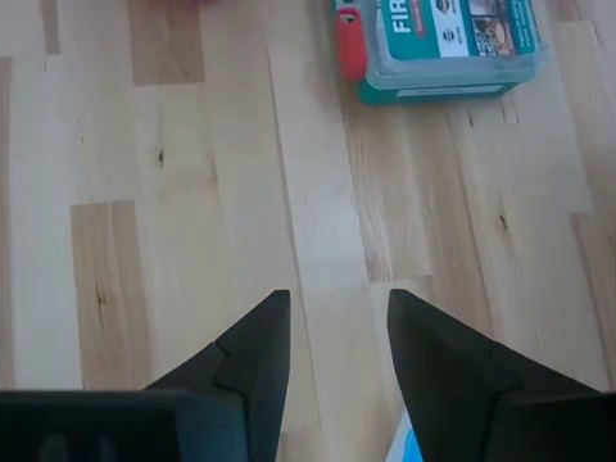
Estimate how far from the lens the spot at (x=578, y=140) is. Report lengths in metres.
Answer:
approx. 0.307 m
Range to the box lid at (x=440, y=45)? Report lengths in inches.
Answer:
approx. 9.7 in
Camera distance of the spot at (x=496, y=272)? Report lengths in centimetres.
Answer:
approx. 28.1 cm
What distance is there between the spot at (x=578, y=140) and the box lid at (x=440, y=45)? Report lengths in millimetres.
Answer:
approx. 141 mm
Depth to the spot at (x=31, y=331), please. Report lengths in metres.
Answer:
approx. 0.232 m
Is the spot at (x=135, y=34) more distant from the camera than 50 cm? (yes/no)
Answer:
no
